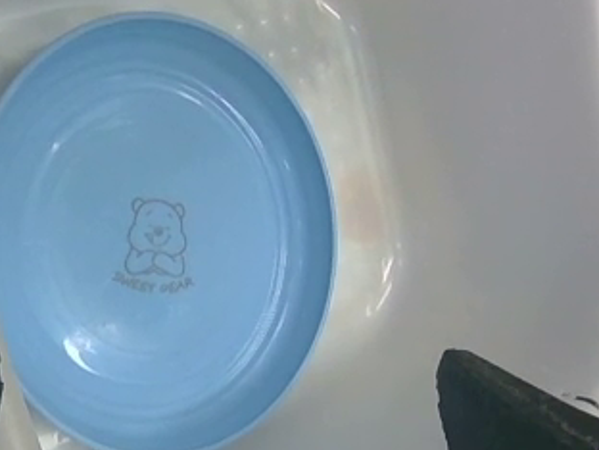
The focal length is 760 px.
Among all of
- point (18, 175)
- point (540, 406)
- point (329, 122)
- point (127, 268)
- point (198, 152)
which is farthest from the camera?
point (329, 122)

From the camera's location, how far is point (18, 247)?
302 millimetres

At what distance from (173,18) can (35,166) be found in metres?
0.091

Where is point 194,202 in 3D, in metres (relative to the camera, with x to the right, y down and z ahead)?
(-0.051, -0.011, 0.365)

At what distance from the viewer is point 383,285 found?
1.531 feet

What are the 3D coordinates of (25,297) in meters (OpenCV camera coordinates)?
(-0.114, 0.030, 0.303)

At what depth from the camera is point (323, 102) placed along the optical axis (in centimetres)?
44.3

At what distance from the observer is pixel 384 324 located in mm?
459

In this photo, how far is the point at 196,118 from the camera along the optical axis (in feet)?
1.199

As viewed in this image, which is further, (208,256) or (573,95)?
(573,95)

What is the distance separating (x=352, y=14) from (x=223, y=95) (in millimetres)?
113

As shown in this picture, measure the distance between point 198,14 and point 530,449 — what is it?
0.318 m

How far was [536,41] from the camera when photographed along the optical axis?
399mm

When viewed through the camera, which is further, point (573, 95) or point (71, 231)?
point (573, 95)

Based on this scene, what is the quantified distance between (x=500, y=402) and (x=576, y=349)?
293 mm

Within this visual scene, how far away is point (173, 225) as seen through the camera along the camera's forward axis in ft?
1.171

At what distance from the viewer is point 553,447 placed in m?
0.100
